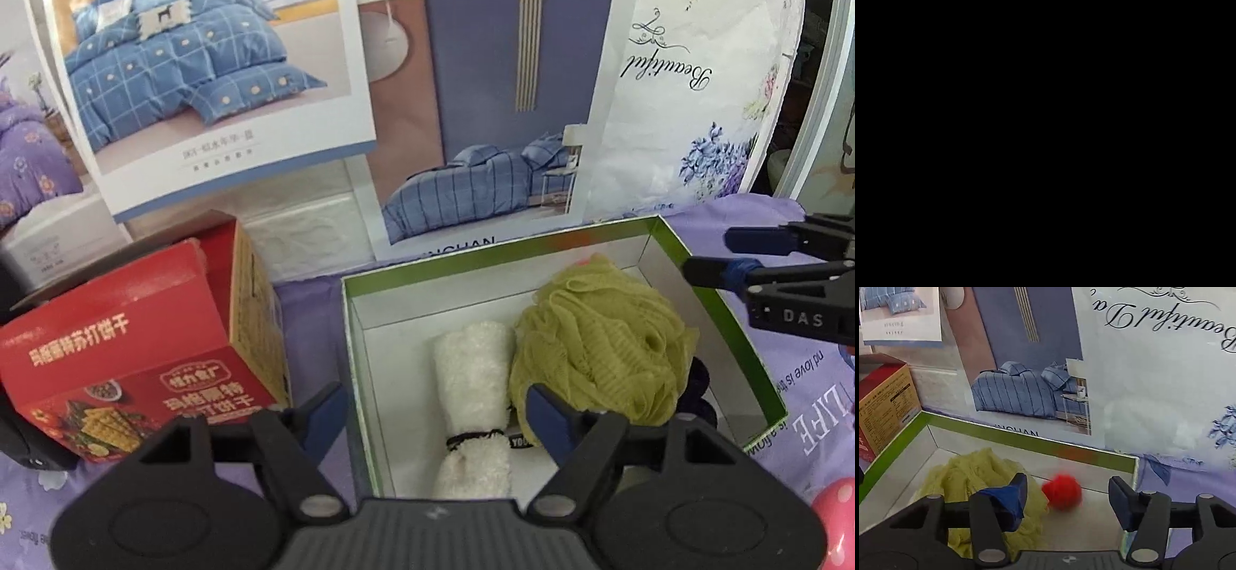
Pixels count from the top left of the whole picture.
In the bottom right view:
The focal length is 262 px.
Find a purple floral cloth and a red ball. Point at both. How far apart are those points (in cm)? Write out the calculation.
Purple floral cloth: pixel (1227, 488), depth ≈ 26.4 cm
Red ball: pixel (1062, 491), depth ≈ 26.2 cm
Offset in the image plane ≈ 19.7 cm
Depth offset = 26.4 − 26.2 = 0.2 cm
Distance = √(offset in the image plane² + depth offset²) = √(19.7² + 0.2²) = 19.7 cm
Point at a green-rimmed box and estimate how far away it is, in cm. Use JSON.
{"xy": [877, 465], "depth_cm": 23.8}
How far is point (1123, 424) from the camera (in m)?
0.30
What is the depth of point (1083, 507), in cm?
27.0
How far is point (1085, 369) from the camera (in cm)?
25.5
